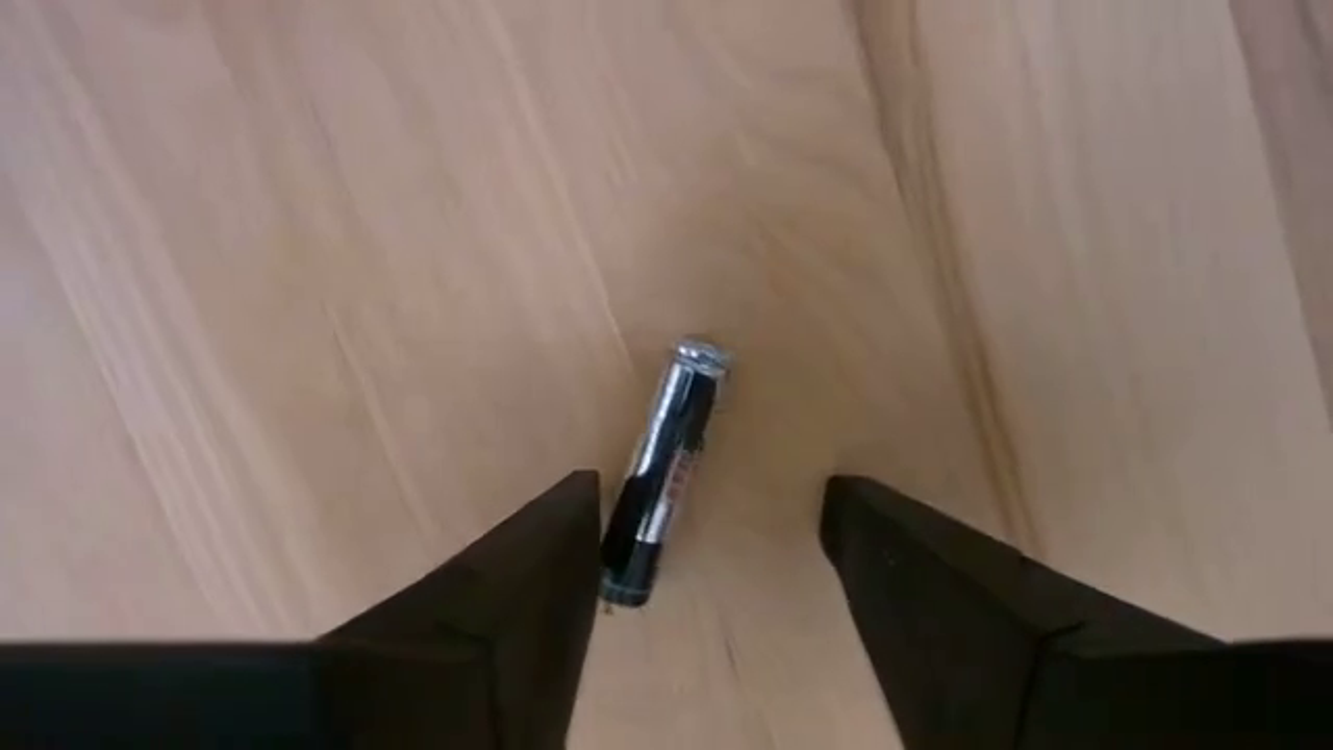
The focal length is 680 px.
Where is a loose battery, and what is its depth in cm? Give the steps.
Location: (665, 478)
Edge pixels: (613, 605), (705, 341)
Apparent span = √((705 - 613)² + (605 - 341)²) = 280 px
Actual span ≈ 4.3 cm
Depth = focal length · actual span / apparent span = 680 · 4.3 / 280 = 10.4 cm
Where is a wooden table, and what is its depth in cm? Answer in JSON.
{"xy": [313, 248], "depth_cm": 10.6}
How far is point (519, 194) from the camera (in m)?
0.10
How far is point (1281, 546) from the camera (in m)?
0.09
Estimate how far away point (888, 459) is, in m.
0.10
